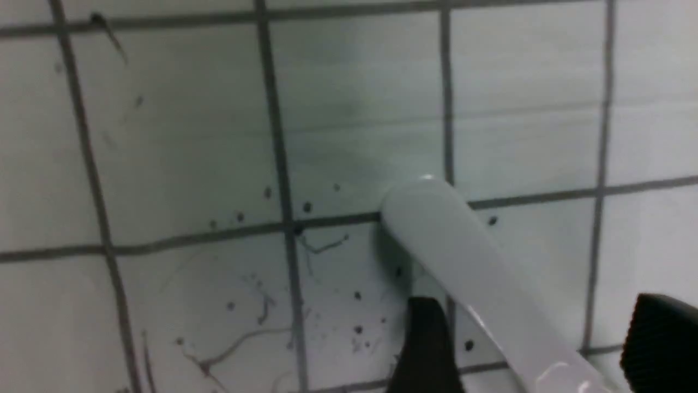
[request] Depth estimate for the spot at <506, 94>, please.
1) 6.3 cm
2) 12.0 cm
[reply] 2
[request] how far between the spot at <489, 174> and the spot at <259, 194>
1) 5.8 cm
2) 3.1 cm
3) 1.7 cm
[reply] 1
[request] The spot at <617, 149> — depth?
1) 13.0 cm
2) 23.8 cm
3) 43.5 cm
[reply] 1
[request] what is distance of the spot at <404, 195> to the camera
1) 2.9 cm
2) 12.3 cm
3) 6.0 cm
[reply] 2
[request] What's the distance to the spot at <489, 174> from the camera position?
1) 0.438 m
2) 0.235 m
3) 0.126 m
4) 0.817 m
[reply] 3
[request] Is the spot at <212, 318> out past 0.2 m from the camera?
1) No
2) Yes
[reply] 1
